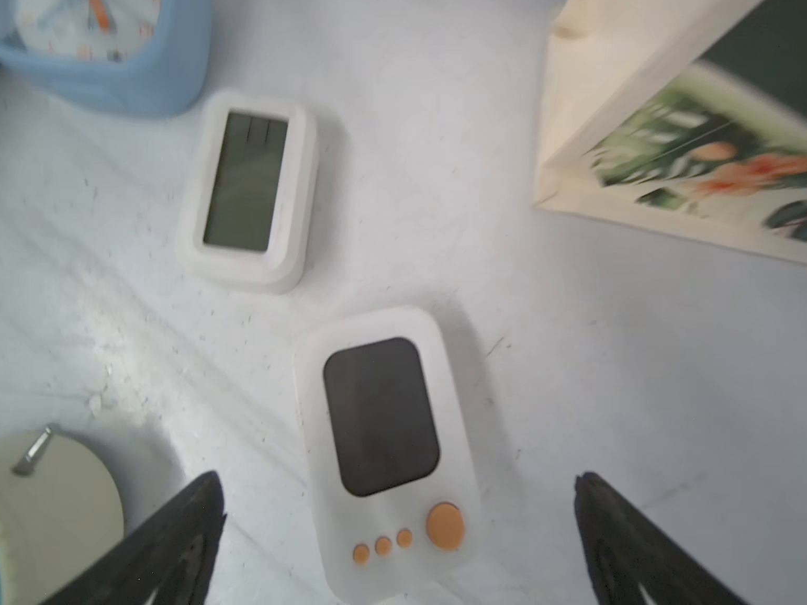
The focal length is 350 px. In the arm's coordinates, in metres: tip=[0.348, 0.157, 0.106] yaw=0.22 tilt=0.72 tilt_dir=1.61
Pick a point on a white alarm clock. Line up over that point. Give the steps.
White alarm clock: at (388, 439)
Spot straight below the gripper: (381, 454)
Gap right in the image ≈ 0.003 m
Gap up in the image ≈ 0.005 m
Image right, in the arm's axes = (cos(yaw), sin(yaw)) = (cos(0.22), sin(0.22)) = (0.976, 0.218)
Image up, in the arm's axes = (-sin(yaw), cos(yaw)) = (-0.218, 0.976)
Move = gap right × image right + gap up × image up = 0.003 × (0.976, 0.218) + 0.005 × (-0.218, 0.976) = (0.002, 0.006) m
Goal = tip + move = (0.348, 0.157) + (0.002, 0.006) = (0.350, 0.163) m
Length of the move = √(0.002² + 0.006²) = 0.006 m
Lined up before the move (within 0.02 m)? 0.006 < 0.02, so yes
